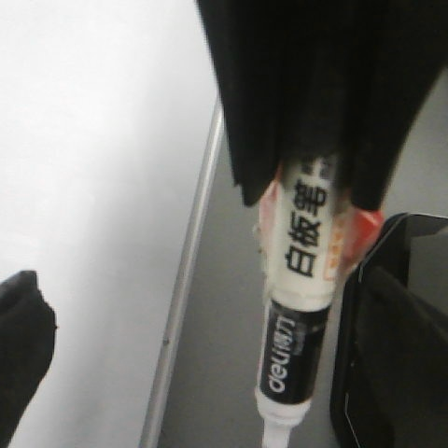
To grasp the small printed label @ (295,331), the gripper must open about 1.3 centimetres.
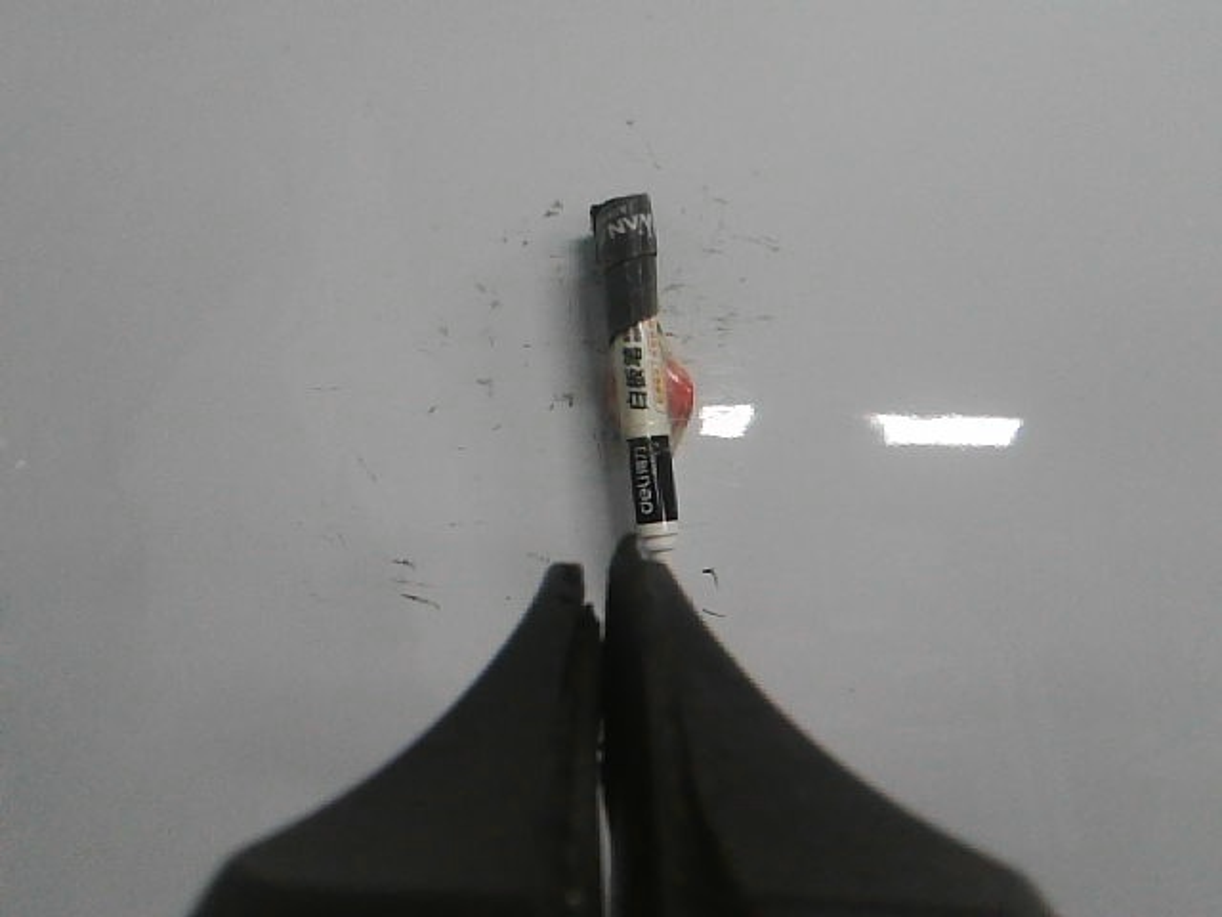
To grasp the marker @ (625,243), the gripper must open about 1.7 centimetres.
